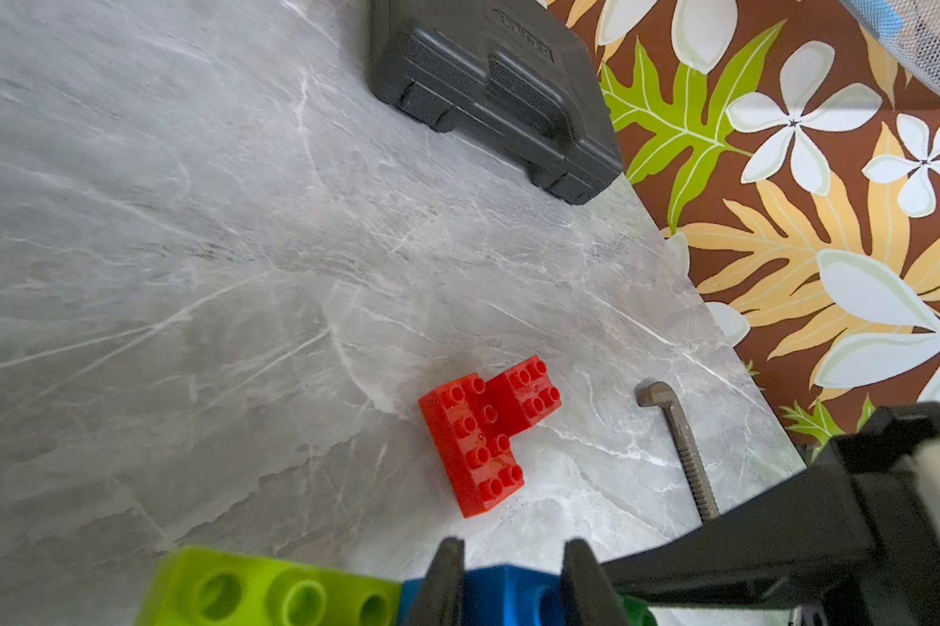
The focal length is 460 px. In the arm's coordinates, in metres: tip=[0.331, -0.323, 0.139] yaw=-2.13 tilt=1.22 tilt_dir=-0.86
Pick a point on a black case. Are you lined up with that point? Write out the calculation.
Black case: pixel (474, 55)
Spot straight below the gripper: (510, 568)
Offset right in the picture ≈ 0.017 m (measured in the arm's xy plane; from this camera angle, the point appears left of the landing spot)
Offset up in the picture ≈ 0.315 m
Picture right, in the arm's axes = (cos(yaw), sin(yaw)) = (cos(-2.13), sin(-2.13)) = (-0.531, -0.848)
Picture up, in the arm's axes = (-sin(yaw), cos(yaw)) = (0.848, -0.531)
Move = offset right × picture right + offset up × picture up = 0.017 × (-0.531, -0.848) + 0.315 × (0.848, -0.531) = (0.258, -0.182) m
Goal = tip + move = (0.331, -0.323) + (0.258, -0.182) = (0.589, -0.505) m
Distance to move = √(0.258² + (-0.182)²) = 0.316 m
Lined up (within 0.02 m)? 0.316 ≥ 0.02, so no
